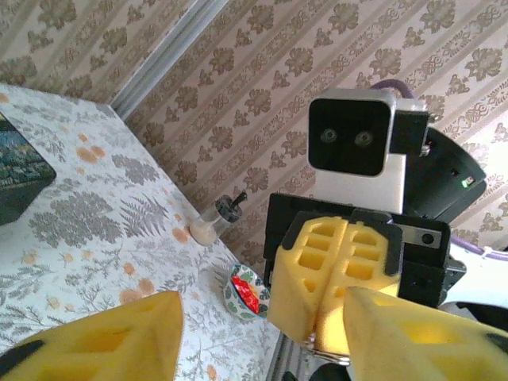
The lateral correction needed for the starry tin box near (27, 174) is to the left.
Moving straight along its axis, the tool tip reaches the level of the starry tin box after 244 millimetres.
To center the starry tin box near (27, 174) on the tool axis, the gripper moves 258 millimetres to the left and 60 millimetres down.
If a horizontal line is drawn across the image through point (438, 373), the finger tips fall above it.
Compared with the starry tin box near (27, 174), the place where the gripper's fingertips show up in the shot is lower.
